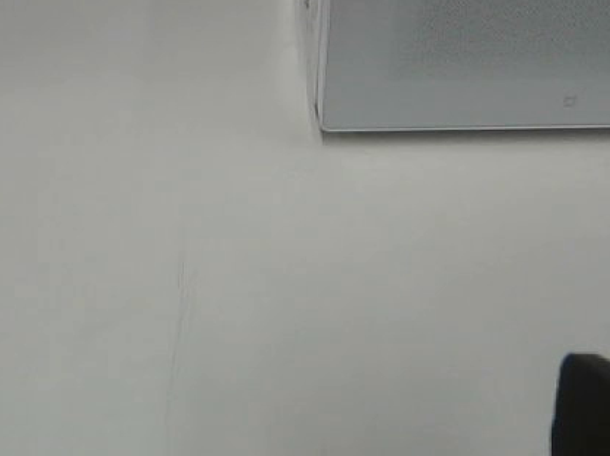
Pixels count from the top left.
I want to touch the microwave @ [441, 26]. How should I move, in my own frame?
right: 118 mm, then up: 37 mm, then forward: 387 mm
